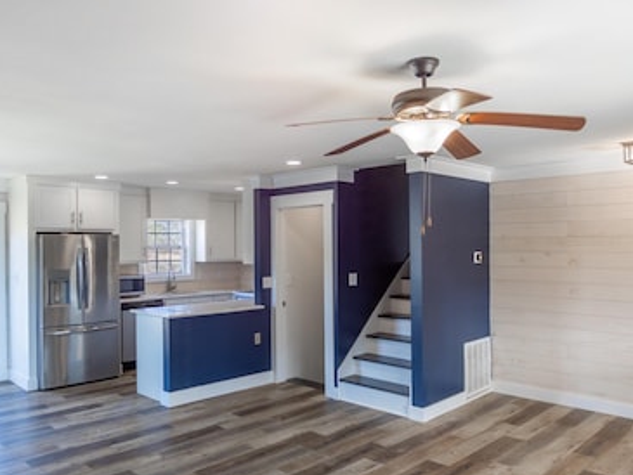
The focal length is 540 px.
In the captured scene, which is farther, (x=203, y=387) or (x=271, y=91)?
(x=203, y=387)

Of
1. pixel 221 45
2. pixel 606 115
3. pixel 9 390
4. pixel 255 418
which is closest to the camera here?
pixel 221 45

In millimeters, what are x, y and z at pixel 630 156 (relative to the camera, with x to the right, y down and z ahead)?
(2464, -628, 4371)

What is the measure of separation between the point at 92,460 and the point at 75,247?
282cm

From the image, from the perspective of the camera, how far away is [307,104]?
115 inches

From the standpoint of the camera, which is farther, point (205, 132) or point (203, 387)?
point (203, 387)

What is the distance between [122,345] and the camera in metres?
6.61

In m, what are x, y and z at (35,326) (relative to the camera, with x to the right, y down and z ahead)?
(-3.00, 0.96, 5.70)

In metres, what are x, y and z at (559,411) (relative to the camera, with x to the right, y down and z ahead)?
(2.20, 1.59, 4.95)

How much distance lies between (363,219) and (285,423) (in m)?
2.22

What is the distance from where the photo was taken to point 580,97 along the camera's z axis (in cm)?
290

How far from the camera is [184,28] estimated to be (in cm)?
192

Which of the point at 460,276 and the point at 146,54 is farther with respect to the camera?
the point at 460,276

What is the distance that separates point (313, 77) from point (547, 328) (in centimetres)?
396

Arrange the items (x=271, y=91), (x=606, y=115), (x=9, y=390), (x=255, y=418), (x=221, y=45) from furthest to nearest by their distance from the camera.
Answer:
(x=9, y=390) > (x=255, y=418) > (x=606, y=115) > (x=271, y=91) > (x=221, y=45)

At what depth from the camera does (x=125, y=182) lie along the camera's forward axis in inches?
260

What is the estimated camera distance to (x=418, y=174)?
15.7ft

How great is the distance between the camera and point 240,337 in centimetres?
570

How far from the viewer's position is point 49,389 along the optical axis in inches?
223

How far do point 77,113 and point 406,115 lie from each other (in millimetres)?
1922

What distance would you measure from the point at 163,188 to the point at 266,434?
3.98 meters

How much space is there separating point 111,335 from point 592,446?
16.2ft

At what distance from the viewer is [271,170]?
219 inches
